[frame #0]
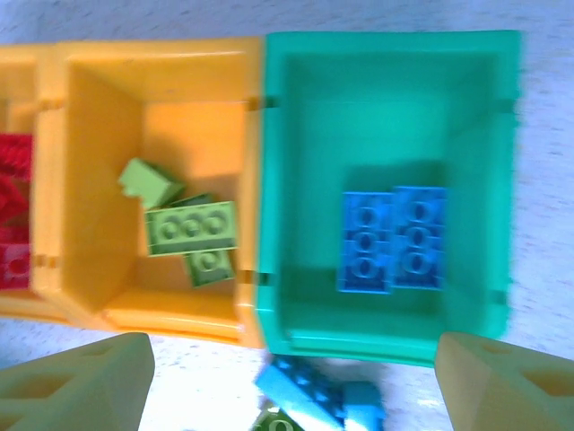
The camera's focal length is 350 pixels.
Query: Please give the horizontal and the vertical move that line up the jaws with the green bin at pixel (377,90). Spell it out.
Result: Right five centimetres; up five centimetres.
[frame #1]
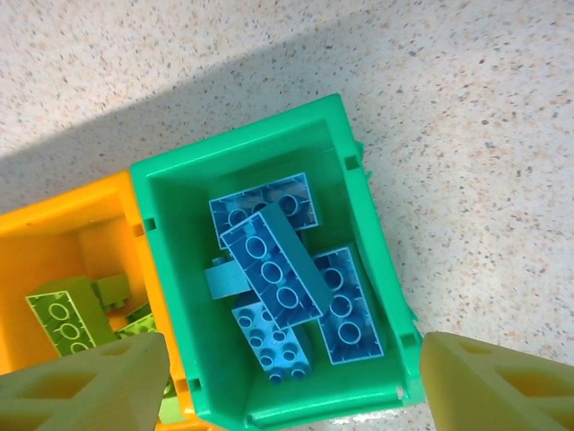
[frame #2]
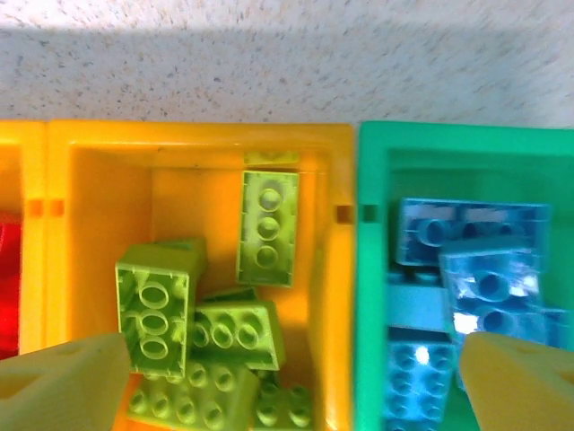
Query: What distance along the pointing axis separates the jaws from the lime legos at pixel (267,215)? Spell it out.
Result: Eleven centimetres.
